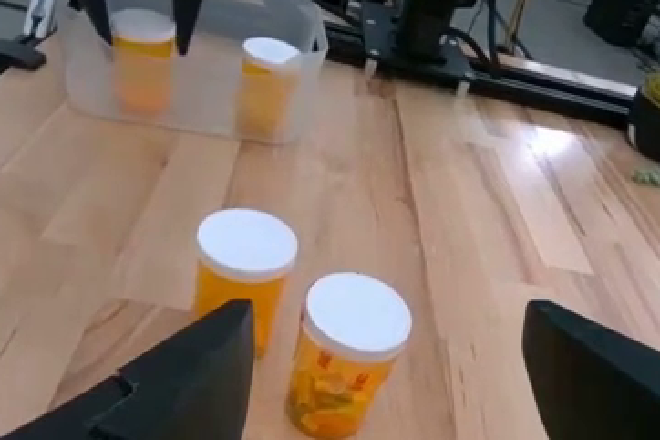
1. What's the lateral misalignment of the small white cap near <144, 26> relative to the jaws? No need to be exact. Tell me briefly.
Taken left-right from the claw, the small white cap near <144, 26> is located 6 inches left.
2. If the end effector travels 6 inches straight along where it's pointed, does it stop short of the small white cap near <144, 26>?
Yes.
